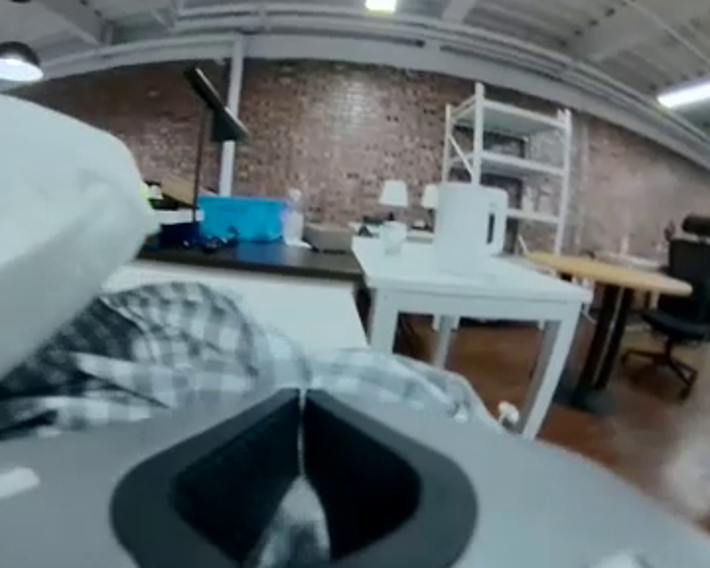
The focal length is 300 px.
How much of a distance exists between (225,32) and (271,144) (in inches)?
49.90

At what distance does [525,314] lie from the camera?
0.688 meters

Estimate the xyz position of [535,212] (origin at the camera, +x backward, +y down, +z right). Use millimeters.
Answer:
(-2504, -603, 1645)

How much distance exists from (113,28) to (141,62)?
76.1cm

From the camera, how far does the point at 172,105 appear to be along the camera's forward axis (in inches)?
92.14

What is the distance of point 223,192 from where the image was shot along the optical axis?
252.5 cm

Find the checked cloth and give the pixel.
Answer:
(158,338)

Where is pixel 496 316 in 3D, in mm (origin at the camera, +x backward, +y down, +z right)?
(-677, 79, 325)

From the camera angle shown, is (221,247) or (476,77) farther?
(476,77)

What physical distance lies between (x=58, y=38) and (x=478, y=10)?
15.769 feet

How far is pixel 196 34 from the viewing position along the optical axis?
206.0 cm

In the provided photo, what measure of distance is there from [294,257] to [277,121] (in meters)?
2.331

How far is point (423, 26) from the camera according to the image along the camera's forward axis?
2.088 metres

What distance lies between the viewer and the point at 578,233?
303.6 centimetres

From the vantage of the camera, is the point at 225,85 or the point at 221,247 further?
the point at 225,85

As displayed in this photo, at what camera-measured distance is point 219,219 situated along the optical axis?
36.97 inches

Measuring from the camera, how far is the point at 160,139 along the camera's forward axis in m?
2.422

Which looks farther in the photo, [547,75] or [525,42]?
[547,75]
